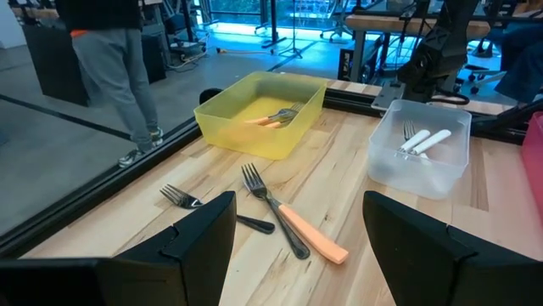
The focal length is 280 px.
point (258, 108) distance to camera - 64.3 centimeters
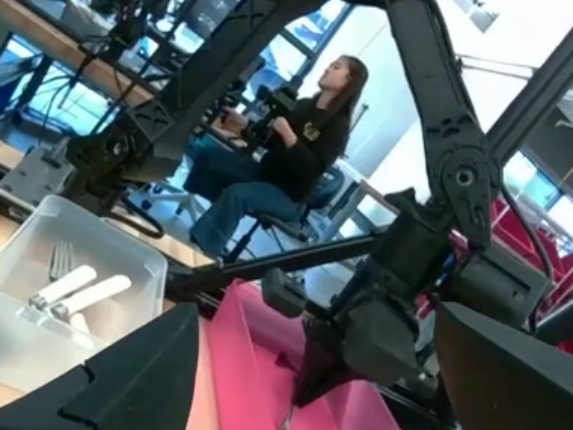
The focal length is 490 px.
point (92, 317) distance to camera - 42.1 centimeters
